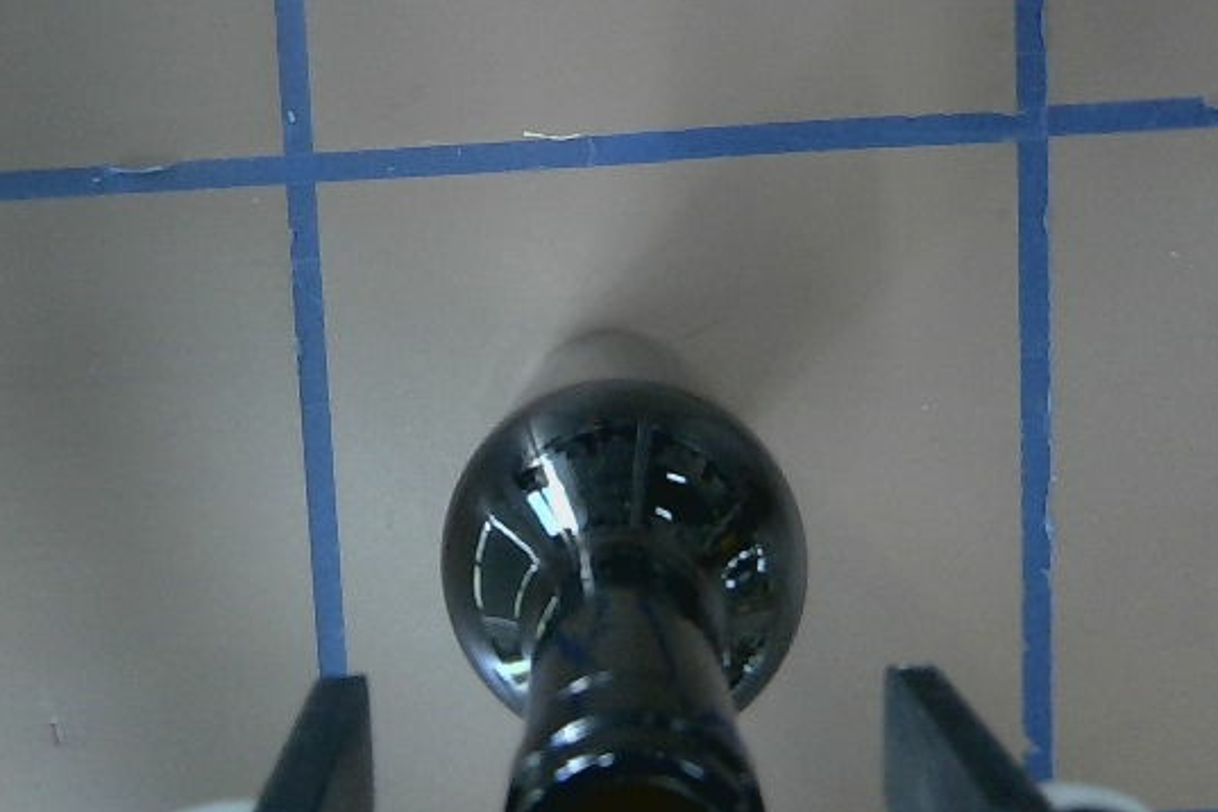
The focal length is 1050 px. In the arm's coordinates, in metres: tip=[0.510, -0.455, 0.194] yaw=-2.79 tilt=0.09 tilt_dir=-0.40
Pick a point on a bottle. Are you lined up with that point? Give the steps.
Bottle: at (627, 565)
Spot straight below the gripper: (624, 711)
Offset right in the image ≈ 0.000 m
Offset up in the image ≈ 0.018 m
Image right, in the arm's axes = (cos(yaw), sin(yaw)) = (cos(-2.79), sin(-2.79)) = (-0.939, -0.344)
Image up, in the arm's axes = (-sin(yaw), cos(yaw)) = (0.344, -0.939)
Move = offset right · image right + offset up · image up = 0.000 · (-0.939, -0.344) + 0.018 · (0.344, -0.939) = (0.006, -0.017) m
Goal = tip + move = (0.510, -0.455) + (0.006, -0.017) = (0.516, -0.472) m
Length of the move = √(0.006² + (-0.017)²) = 0.018 m
Lined up (within 0.02 m)? 0.018 < 0.02, so yes
